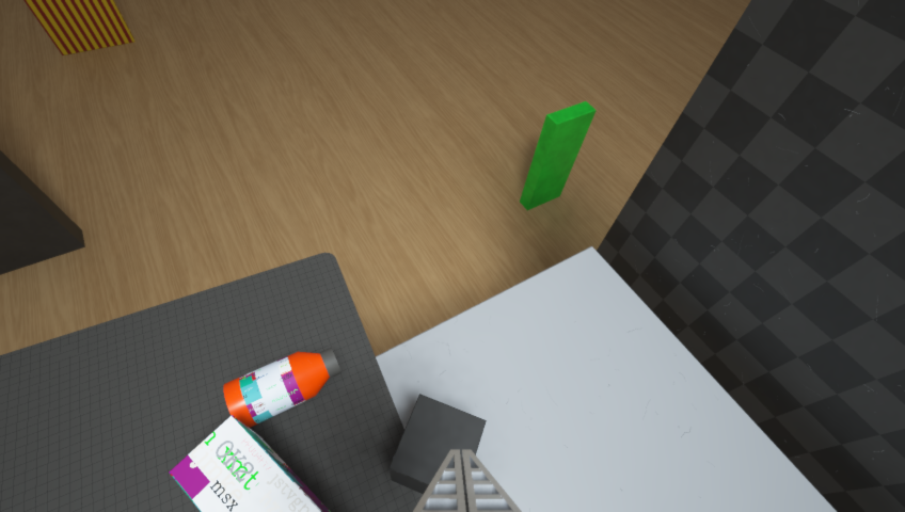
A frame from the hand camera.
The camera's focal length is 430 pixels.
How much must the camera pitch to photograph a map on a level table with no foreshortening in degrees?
35

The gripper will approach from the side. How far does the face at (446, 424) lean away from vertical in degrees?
90

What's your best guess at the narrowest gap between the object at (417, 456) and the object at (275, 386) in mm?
92

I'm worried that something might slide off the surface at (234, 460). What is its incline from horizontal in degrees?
0

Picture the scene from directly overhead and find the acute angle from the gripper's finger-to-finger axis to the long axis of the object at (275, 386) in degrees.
29

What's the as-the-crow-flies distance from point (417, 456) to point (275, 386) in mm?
160

